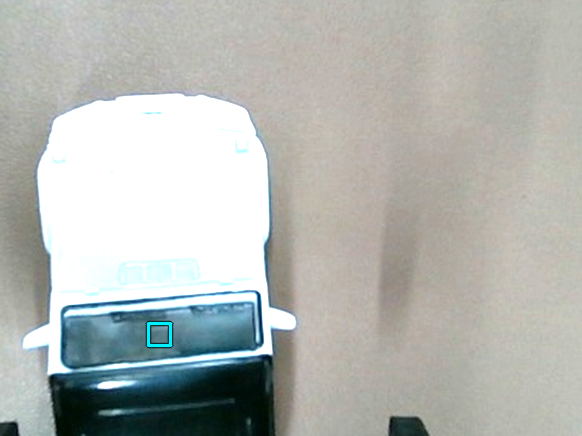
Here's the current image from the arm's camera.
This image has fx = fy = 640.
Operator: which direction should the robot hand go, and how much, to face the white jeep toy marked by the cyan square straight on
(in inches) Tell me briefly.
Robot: It needs 0.3 in to the left and 1.5 in up.
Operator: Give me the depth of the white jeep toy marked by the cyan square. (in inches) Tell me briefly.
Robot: 5.0 in from the camera.
